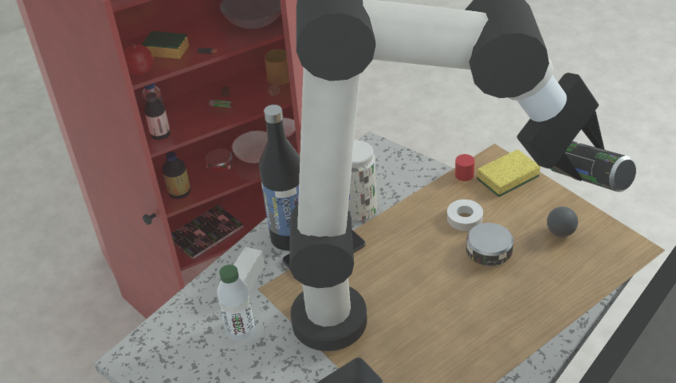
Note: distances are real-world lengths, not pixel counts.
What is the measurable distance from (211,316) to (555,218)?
2.121 ft

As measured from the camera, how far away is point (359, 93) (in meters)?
3.460

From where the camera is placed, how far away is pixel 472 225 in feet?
5.491

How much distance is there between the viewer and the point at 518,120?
327.4 centimetres

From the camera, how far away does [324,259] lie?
1.354 metres

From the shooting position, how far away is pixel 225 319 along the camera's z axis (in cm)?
149.3

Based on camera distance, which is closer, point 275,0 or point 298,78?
point 298,78

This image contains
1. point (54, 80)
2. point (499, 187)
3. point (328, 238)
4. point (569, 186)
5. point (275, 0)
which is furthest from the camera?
point (569, 186)

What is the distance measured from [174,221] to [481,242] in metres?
1.576

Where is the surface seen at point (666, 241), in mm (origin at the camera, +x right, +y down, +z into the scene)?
(1026, 156, 2771)

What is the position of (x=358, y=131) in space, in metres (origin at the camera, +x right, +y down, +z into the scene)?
(0.075, -0.223, 3.284)

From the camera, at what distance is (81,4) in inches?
71.29

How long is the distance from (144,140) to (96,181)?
438 mm

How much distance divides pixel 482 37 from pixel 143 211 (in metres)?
1.275

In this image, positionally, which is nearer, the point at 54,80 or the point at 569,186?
the point at 54,80

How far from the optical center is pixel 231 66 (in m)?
2.731

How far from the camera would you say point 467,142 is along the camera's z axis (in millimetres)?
3195
